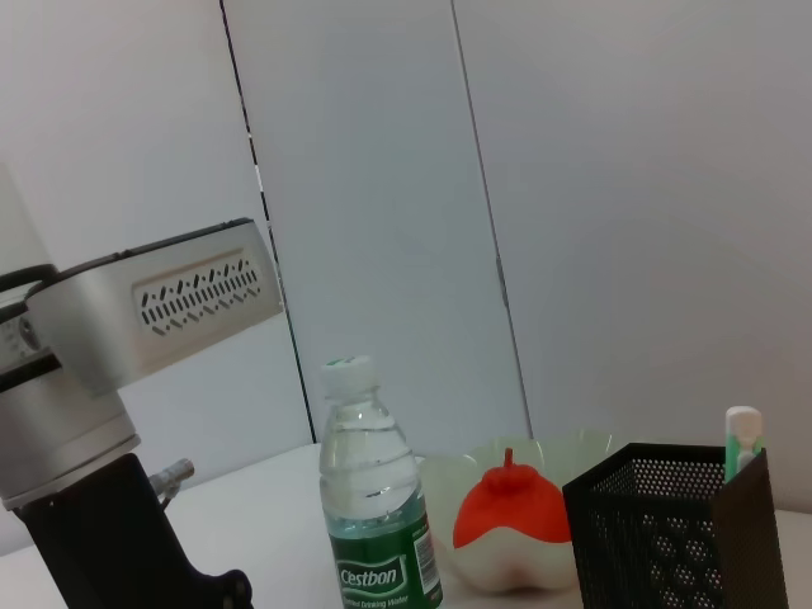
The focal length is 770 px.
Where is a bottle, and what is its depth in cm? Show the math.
Location: (373, 501)
Edge pixels: (320, 497), (418, 478)
Size in the image = √((418 − 320)² + (497 − 478)²) = 100 px
True size ≈ 5.7 cm
Distance from the camera = focal length × true size ÷ size in the image = 770 × 5.7 ÷ 100 = 43.9 cm
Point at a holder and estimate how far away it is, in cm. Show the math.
Location: (666, 536)
Edge pixels: (570, 526), (775, 526)
Size in the image = 775 − 570 = 205 px
True size ≈ 9.7 cm
Distance from the camera = focal length × true size ÷ size in the image = 770 × 9.7 ÷ 205 = 36.4 cm
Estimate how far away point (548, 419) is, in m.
0.701
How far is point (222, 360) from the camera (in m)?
0.969
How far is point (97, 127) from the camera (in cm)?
88.9
